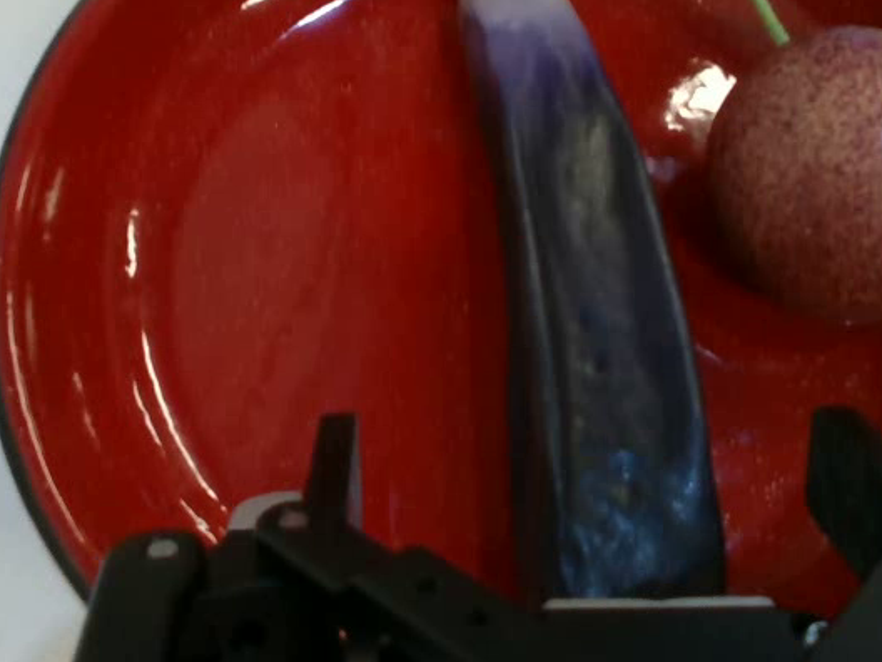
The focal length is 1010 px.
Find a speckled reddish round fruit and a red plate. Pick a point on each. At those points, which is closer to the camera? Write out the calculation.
Speckled reddish round fruit: pixel (824, 174), depth ~ 21.0 cm
Red plate: pixel (191, 300), depth ~ 26.1 cm
Depths: 21.0 < 26.1
Closer: speckled reddish round fruit
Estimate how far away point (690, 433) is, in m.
0.208
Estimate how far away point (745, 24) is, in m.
0.278
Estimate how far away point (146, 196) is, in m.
0.266
